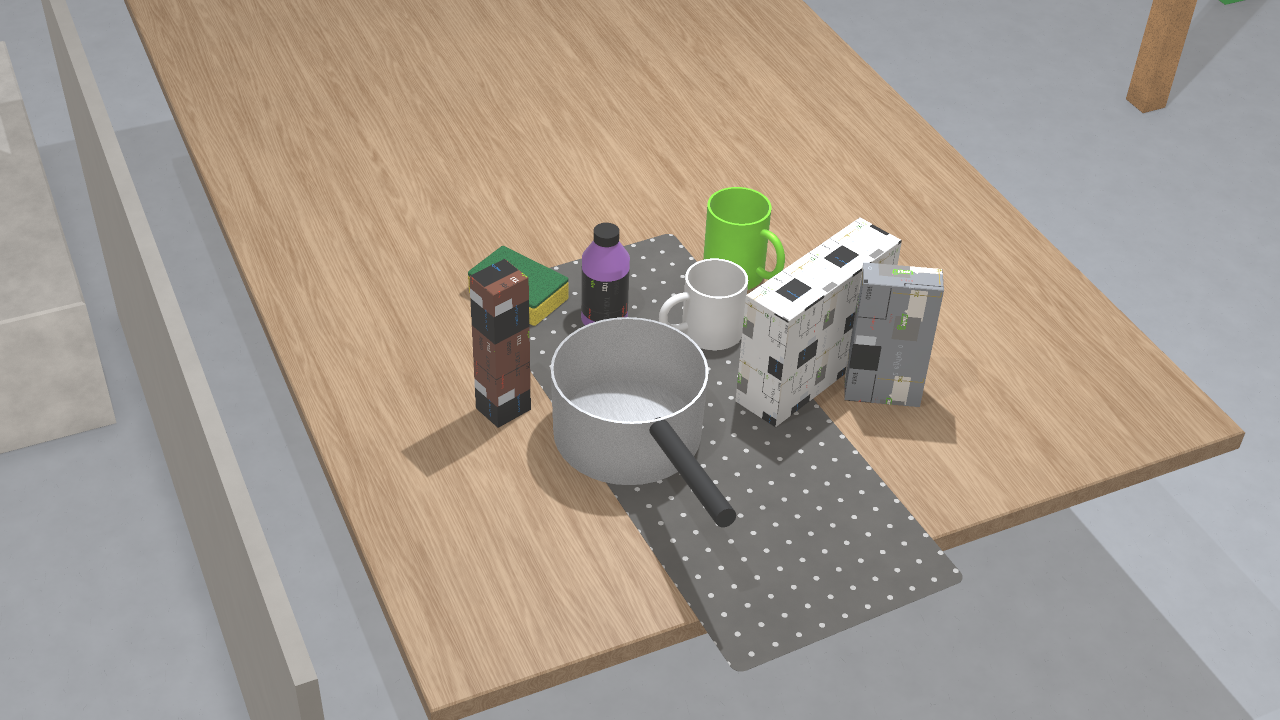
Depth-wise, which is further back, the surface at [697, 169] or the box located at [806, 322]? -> surface at [697, 169]
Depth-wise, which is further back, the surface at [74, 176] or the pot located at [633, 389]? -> surface at [74, 176]
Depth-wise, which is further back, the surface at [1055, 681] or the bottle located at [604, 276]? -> surface at [1055, 681]
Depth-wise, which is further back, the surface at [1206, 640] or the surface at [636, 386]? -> surface at [1206, 640]
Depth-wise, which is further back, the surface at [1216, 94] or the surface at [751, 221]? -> surface at [1216, 94]
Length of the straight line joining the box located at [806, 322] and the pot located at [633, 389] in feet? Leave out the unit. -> 0.7
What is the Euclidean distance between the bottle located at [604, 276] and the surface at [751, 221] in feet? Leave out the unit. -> 0.8
